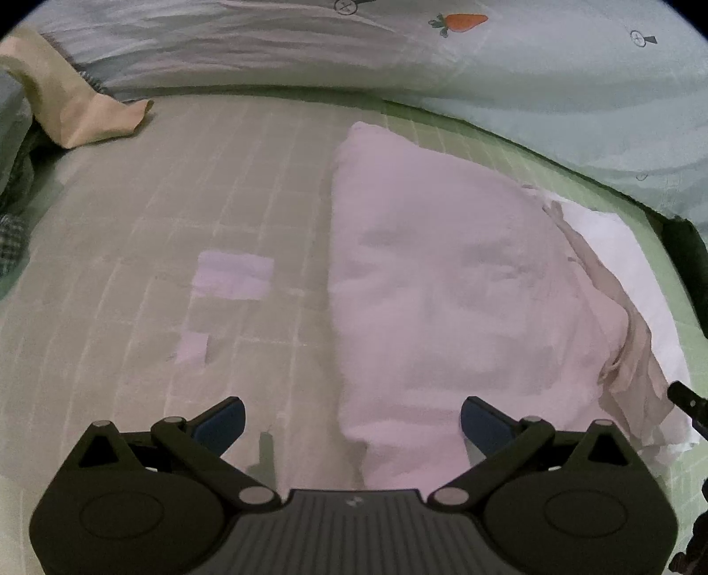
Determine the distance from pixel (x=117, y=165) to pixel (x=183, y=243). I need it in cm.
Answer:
16.9 cm.
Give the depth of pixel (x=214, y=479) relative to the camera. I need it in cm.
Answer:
6.5 cm.
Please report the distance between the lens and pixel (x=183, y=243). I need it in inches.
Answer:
9.1 in.
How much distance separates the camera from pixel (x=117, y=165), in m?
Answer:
0.264 m.
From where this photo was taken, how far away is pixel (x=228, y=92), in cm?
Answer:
36.6 cm.
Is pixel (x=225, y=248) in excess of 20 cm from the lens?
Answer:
Yep.
